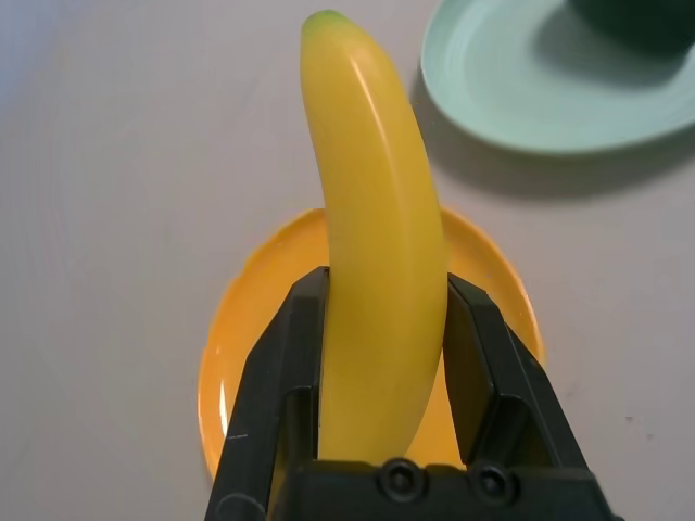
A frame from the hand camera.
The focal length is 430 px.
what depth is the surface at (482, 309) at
10.3 centimetres

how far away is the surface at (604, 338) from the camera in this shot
19.3 centimetres

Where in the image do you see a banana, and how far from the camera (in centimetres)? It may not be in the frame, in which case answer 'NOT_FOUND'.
(376, 261), 10.6 centimetres

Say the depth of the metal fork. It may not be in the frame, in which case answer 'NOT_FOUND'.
NOT_FOUND

